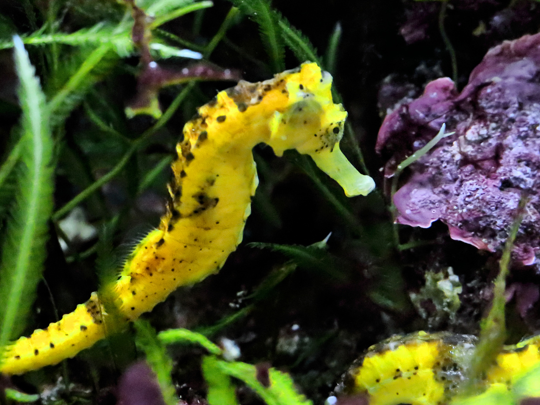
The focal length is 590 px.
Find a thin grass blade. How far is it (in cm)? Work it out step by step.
Location: (27, 210)
Opposite edges: (0, 357), (21, 42)
Size in pixels = sqrt((21 - 0)^2 + (357 - 42)^2) = 316 px
True size ≈ 5.3 cm
Distance = focal length * true size / size in pixels = 590 * 5.3 / 316 = 9.9 cm
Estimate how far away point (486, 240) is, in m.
0.129
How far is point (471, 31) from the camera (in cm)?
15.9
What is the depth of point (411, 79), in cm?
16.3
